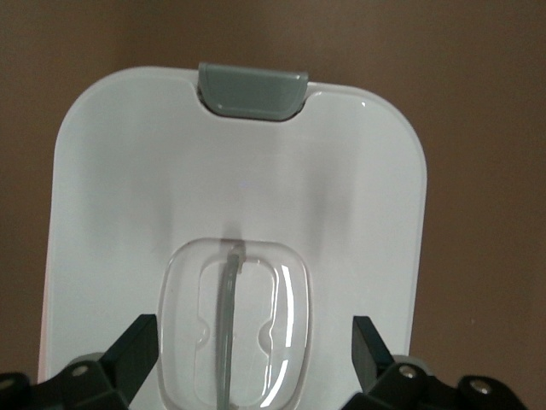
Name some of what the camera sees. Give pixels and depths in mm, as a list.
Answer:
- recessed handle [235, 329]: 216 mm

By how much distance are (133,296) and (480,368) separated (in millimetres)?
391

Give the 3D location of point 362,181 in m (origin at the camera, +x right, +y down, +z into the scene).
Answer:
(0.055, -0.017, 0.210)

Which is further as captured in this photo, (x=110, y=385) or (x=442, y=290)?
(x=442, y=290)

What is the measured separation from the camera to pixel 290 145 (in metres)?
0.207

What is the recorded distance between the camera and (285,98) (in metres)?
0.198

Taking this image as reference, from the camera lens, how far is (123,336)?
129 millimetres

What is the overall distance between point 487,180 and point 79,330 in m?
0.412

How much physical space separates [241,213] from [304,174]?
1.87 inches

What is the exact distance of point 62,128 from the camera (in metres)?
0.205

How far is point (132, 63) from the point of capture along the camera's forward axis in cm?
34.9

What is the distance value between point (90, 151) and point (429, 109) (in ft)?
1.098

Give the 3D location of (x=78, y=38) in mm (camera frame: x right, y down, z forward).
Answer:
(-208, -179, 346)

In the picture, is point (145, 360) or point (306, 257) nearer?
point (145, 360)

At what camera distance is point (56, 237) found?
208 millimetres

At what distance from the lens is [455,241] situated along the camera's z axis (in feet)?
1.217

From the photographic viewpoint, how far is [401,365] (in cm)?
10.8

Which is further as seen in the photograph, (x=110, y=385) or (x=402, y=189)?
(x=402, y=189)
